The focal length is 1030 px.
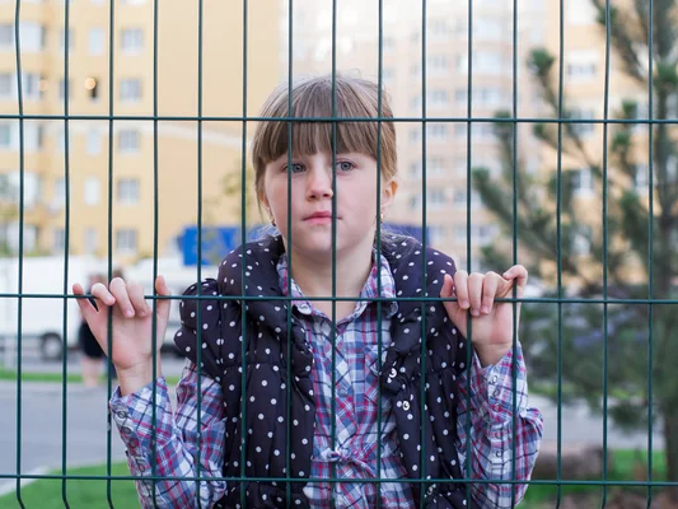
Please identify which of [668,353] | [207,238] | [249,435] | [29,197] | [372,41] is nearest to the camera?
[249,435]

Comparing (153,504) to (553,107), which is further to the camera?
(553,107)

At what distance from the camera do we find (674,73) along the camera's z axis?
556cm

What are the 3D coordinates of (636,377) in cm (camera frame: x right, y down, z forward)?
(163, 67, 561)

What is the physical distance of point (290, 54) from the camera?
175cm

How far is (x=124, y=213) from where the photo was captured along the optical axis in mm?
35173

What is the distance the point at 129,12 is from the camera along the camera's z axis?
36393mm

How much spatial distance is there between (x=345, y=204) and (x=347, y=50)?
775cm

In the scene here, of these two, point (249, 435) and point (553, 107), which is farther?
point (553, 107)

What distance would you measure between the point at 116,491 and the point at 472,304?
16.8ft

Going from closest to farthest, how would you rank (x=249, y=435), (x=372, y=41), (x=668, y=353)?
(x=249, y=435) < (x=668, y=353) < (x=372, y=41)

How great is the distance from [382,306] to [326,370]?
0.54 ft

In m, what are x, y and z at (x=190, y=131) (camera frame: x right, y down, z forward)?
(-4.29, -3.54, 29.66)

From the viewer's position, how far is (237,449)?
1.87 metres

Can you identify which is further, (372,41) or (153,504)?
(372,41)

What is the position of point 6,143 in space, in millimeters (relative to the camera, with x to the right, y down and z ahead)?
(-11668, -3912, 36188)

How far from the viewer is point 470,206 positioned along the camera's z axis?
5.55 feet

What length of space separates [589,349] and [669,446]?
2.35 feet

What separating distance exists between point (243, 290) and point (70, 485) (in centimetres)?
531

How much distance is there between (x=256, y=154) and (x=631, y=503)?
15.7 feet

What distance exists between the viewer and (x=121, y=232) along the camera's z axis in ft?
120

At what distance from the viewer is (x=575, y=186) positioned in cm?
623

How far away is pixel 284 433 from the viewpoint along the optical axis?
6.00 feet
